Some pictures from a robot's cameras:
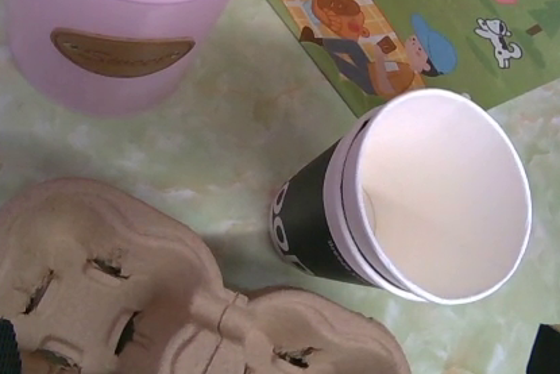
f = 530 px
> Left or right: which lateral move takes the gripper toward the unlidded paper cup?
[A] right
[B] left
[A] right
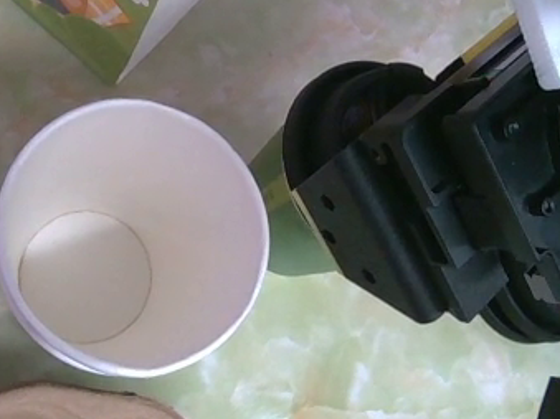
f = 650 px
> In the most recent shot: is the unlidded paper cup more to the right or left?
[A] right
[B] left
[B] left
